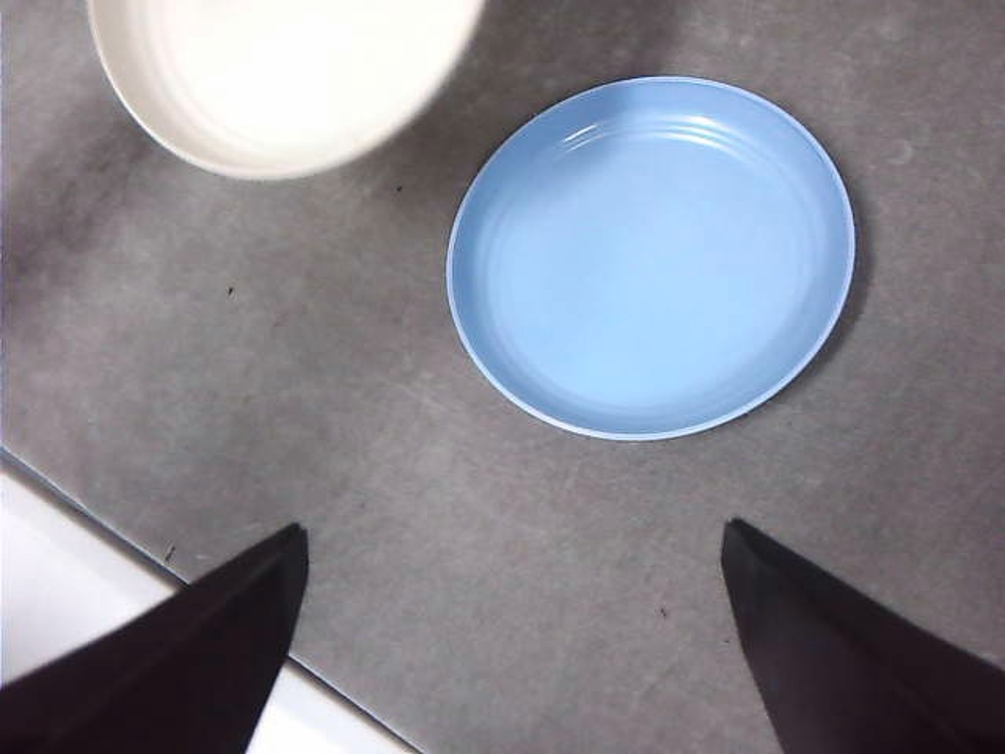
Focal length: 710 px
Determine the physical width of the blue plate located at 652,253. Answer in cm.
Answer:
19.8 cm
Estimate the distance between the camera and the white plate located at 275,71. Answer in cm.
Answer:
38.4 cm
